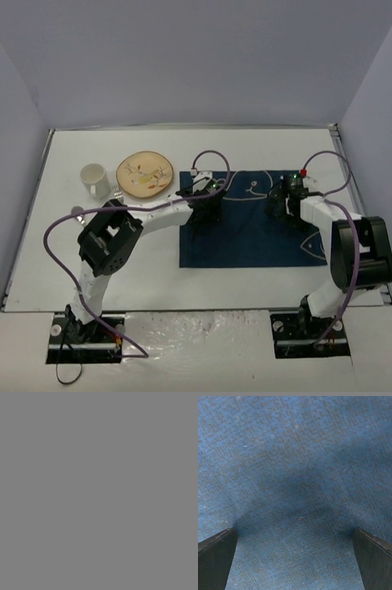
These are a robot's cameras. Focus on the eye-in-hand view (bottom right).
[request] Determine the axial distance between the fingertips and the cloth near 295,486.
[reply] 0.7 inches
